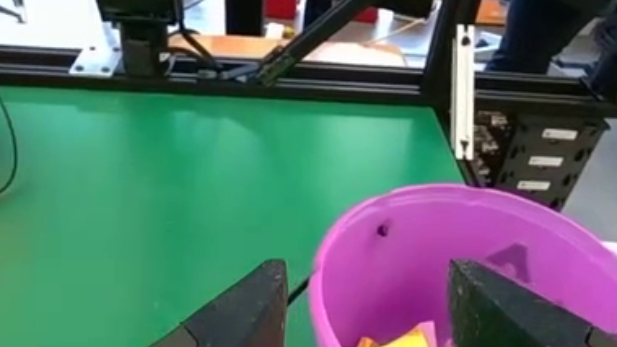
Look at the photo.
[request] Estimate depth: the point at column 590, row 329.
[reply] Around 7.1 cm.
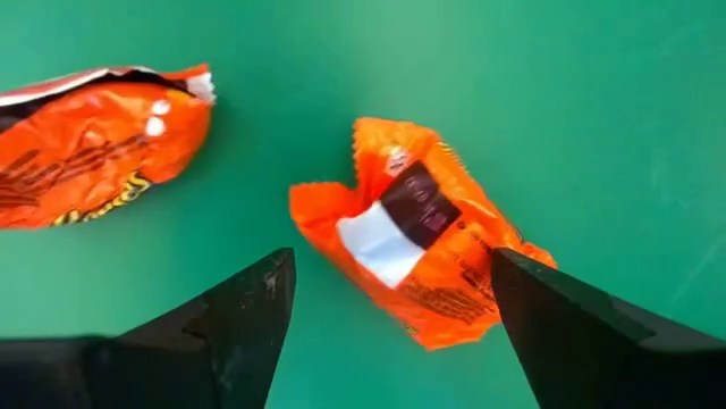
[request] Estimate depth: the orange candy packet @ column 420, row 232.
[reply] Around 10.3 cm.
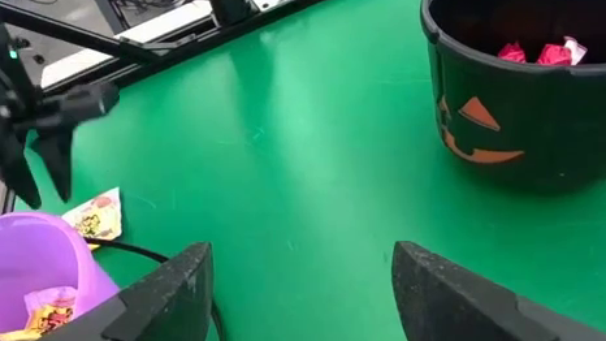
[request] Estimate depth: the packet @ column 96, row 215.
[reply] Around 43.2 cm.
